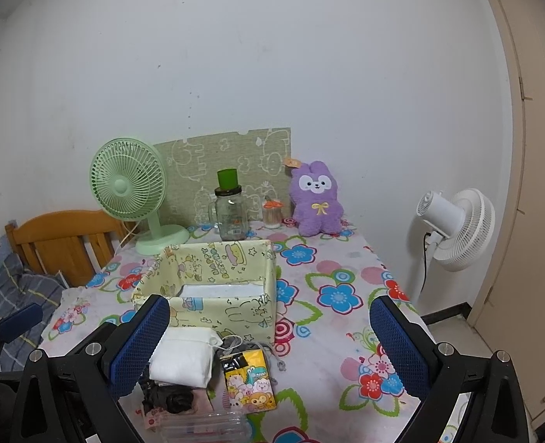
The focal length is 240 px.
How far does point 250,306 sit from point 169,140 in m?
0.606

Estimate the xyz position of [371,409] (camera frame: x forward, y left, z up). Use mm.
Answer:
(195, -116, -217)

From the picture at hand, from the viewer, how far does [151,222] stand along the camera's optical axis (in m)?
0.629

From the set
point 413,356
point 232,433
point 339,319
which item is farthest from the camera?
point 339,319

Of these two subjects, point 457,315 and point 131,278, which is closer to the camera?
point 131,278

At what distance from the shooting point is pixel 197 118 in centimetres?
64.9

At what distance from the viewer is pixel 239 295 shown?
40.7 cm

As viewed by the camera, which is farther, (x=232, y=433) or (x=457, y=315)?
(x=457, y=315)

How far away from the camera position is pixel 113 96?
1.929 feet

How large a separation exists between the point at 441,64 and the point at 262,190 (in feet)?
2.755

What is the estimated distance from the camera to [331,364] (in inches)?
10.63

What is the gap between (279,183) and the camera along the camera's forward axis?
0.735 meters

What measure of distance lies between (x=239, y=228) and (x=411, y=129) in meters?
0.659

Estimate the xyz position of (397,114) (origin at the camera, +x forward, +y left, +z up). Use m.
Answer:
(0.660, -0.413, 0.356)

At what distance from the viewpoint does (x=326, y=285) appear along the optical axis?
43.1cm

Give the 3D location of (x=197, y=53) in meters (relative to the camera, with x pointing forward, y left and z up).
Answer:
(0.567, 0.224, 0.510)

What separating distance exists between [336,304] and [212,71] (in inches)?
27.13

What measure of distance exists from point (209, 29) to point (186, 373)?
82.6 centimetres

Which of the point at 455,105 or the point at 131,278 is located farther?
the point at 455,105

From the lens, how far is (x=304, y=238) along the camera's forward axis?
0.623 m

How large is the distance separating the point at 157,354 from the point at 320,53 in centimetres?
80.9

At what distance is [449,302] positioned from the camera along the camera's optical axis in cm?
101.8

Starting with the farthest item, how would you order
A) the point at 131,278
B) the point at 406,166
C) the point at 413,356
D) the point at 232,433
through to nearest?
the point at 406,166 → the point at 131,278 → the point at 232,433 → the point at 413,356
